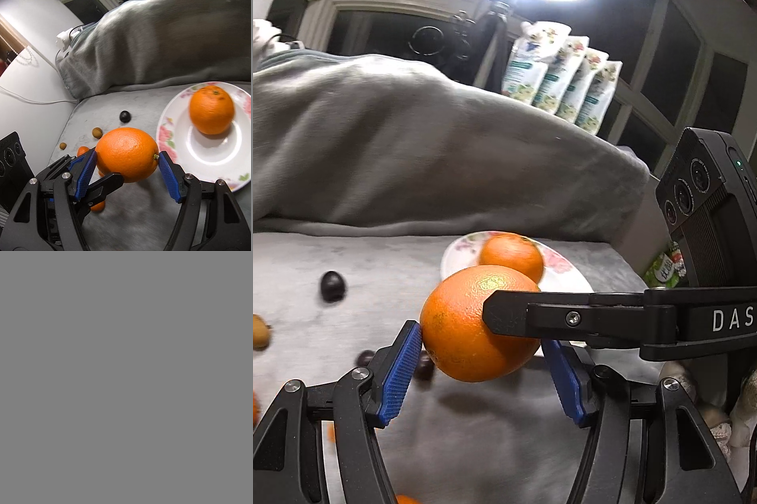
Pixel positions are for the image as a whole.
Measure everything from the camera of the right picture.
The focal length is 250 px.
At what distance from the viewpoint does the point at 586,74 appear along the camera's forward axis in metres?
0.424

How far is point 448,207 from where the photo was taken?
1.033 ft

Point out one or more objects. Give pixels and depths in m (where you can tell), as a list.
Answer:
- white floral plate (567, 275): 0.309 m
- brown longan (256, 331)
- dark plum (332, 286): 0.176 m
- folded grey blanket (387, 147): 0.231 m
- large orange (475, 327): 0.105 m

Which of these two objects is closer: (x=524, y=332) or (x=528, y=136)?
(x=524, y=332)

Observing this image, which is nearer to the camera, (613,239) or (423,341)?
(423,341)

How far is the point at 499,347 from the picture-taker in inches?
4.16

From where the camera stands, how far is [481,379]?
0.111 metres

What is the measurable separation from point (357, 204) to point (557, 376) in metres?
0.281

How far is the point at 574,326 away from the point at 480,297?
0.049m

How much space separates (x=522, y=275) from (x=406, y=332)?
0.067 m

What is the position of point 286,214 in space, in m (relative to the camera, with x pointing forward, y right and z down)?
(0.212, -0.267, -0.050)

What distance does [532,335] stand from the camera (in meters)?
0.090

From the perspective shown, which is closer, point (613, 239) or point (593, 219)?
point (593, 219)

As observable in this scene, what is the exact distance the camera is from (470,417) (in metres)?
0.151

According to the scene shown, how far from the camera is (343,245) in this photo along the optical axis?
239 millimetres

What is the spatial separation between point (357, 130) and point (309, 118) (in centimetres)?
5.6

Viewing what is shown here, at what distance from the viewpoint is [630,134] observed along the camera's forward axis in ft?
4.380

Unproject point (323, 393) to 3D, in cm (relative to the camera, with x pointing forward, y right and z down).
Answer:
(5.8, -6.3, 5.0)
